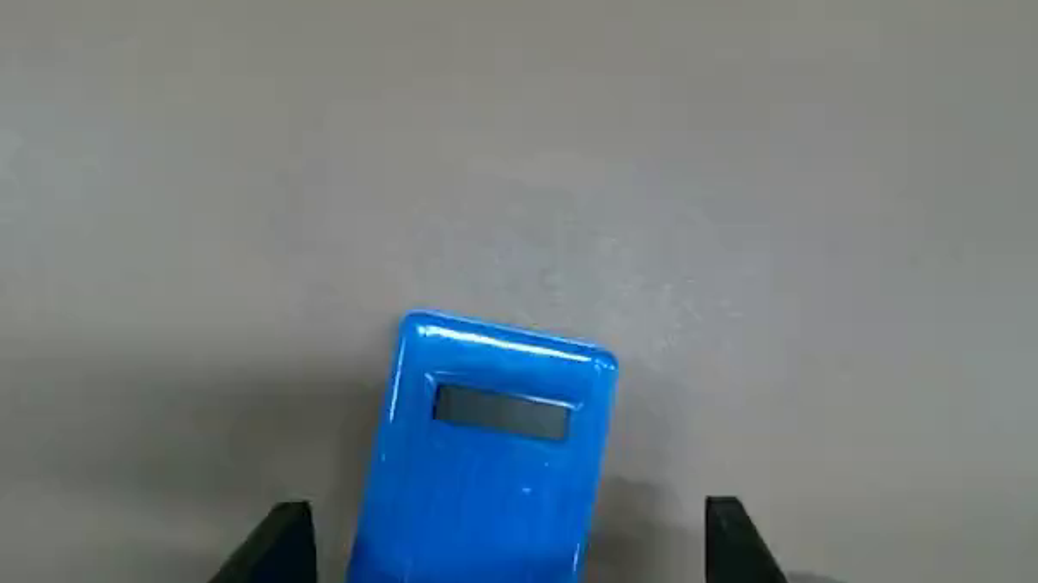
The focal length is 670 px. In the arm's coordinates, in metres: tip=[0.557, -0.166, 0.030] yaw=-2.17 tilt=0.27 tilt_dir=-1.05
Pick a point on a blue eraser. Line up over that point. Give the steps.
Blue eraser: at (490, 492)
Where the gripper would land: (515, 504)
Offset right in the image ≈ -0.006 m
Offset up in the image ≈ 0.004 m
Image right, in the arm's axes = (cos(yaw), sin(yaw)) = (cos(-2.17), sin(-2.17)) = (-0.564, -0.826)
Image up, in the arm's axes = (-sin(yaw), cos(yaw)) = (0.826, -0.564)
Move = offset right × image right + offset up × image up = -0.006 × (-0.564, -0.826) + 0.004 × (0.826, -0.564) = (0.007, 0.003) m
Goal = tip + move = (0.557, -0.166) + (0.007, 0.003) = (0.564, -0.163) m
Length of the move = √(0.007² + 0.003²) = 0.008 m
Lined up before the move (within 0.02 m)? 0.008 < 0.02, so yes
